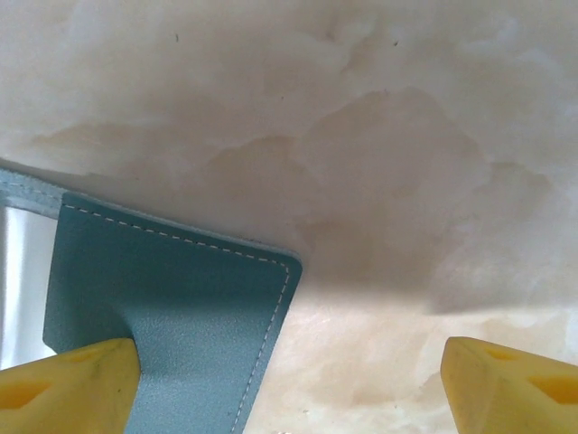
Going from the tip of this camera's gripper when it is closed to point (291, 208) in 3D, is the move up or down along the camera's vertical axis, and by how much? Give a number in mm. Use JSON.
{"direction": "up", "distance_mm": 38}

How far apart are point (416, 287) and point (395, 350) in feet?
0.074

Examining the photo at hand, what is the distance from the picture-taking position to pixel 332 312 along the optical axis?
10.2 cm

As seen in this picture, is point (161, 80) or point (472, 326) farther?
point (472, 326)

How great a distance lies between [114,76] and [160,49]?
0.011 metres

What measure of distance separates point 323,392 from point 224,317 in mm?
45

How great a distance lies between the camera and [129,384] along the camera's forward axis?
89mm

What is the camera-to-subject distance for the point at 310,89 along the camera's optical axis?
0.079m

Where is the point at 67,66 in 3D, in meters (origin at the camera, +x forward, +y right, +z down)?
(0.073, -0.046, -0.032)

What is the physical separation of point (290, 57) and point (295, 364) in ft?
0.280

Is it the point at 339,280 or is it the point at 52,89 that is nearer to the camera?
the point at 52,89

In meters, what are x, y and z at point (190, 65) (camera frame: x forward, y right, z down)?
(0.075, -0.021, -0.033)

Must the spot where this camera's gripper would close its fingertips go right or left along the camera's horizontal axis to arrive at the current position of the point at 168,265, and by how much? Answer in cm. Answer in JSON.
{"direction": "left", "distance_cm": 3.1}

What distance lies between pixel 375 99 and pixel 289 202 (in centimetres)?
3.1

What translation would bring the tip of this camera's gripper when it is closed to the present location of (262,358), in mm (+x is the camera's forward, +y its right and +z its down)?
(7, -8, 4)

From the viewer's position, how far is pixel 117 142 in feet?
0.262

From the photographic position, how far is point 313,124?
8.2cm

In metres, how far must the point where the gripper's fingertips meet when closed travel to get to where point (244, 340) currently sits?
0.014

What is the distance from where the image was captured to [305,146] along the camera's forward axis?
0.274ft

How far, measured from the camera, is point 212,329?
0.312 ft

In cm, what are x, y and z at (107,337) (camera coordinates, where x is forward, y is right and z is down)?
(9.2, -4.7, 3.0)

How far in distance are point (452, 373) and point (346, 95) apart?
7.3 centimetres

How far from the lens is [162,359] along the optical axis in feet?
0.314

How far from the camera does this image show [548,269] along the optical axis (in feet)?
0.338
